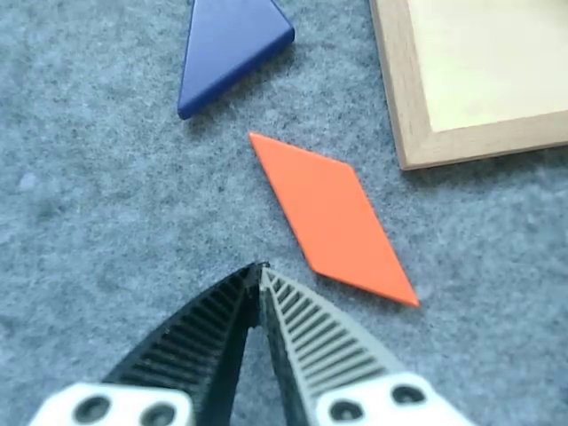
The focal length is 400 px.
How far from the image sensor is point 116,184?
13.5cm

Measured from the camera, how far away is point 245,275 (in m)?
0.122

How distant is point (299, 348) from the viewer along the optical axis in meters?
0.088

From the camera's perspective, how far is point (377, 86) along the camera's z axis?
0.437 ft

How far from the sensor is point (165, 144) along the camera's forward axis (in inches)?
5.31

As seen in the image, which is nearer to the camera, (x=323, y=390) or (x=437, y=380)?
(x=323, y=390)

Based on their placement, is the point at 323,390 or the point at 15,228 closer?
the point at 323,390

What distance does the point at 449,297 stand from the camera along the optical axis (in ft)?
0.424

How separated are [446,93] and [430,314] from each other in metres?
0.071

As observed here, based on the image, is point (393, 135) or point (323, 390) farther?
point (393, 135)

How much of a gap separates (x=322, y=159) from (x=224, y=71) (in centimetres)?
4.2

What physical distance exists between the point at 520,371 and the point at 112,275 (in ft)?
0.446

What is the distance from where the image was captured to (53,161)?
136 millimetres

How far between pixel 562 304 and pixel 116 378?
13.1 centimetres

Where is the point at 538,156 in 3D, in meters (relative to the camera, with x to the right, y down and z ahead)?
(0.082, -0.018, 0.129)

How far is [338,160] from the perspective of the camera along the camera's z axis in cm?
13.2

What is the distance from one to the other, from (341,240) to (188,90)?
0.067 metres

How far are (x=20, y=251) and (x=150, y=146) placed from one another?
5.6 centimetres

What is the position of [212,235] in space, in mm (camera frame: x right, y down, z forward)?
(-24, 7, 133)

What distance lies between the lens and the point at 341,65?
0.134m

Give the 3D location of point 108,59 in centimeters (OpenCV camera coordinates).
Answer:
(-5.9, -5.2, 13.7)
